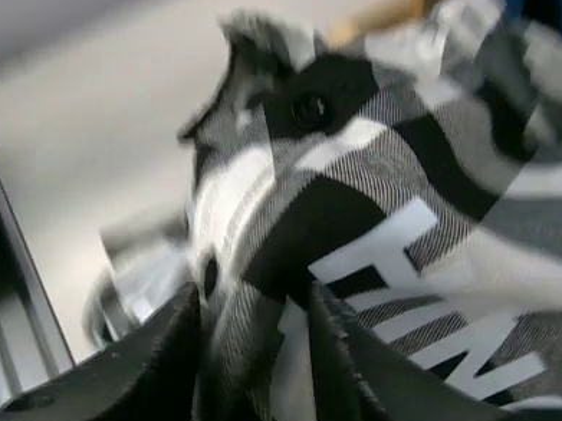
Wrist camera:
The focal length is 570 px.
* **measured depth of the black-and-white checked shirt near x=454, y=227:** 0.148 m.
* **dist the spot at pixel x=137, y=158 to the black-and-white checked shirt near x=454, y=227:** 0.451 m.
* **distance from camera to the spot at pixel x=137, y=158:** 0.554 m.
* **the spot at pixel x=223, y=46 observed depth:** 0.645 m.
